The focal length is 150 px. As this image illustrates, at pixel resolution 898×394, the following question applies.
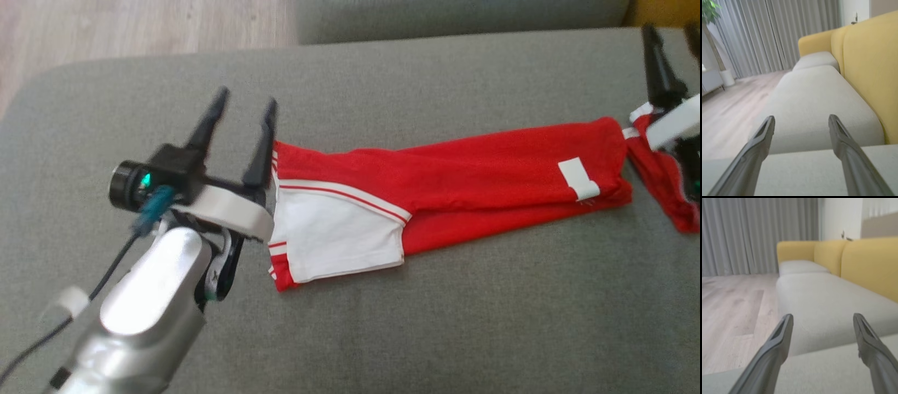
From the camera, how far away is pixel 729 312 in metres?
1.58

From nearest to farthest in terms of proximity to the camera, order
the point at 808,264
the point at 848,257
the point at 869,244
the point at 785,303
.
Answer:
the point at 785,303 < the point at 869,244 < the point at 848,257 < the point at 808,264

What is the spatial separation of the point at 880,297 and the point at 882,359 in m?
0.82

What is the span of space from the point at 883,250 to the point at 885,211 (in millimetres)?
1029

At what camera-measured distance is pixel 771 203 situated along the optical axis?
3233 mm

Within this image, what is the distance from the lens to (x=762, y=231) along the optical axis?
336.5 centimetres

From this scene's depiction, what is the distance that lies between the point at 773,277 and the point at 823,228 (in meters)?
1.44

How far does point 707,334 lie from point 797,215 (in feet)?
9.85

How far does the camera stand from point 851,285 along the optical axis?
3.312 ft

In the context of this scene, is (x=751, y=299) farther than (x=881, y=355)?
Yes

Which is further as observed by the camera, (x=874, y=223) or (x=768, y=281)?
(x=768, y=281)

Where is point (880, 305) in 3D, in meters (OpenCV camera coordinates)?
(0.379, 0.044, 0.671)

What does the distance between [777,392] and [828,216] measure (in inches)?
119.55

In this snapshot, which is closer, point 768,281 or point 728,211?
point 768,281

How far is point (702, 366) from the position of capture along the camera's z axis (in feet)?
2.90

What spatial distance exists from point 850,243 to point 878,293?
68.7 cm

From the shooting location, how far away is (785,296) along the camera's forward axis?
0.98 metres

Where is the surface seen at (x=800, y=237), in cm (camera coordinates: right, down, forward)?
(1.7, -130.1, 349.4)

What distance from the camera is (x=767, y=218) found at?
130.06 inches

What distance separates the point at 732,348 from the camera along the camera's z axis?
1.02m

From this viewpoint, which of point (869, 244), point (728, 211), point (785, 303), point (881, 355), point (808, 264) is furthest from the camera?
point (728, 211)

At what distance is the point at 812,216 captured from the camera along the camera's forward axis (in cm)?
340.1

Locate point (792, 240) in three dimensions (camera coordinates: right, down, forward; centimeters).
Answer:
(-16.0, -122.8, 348.6)
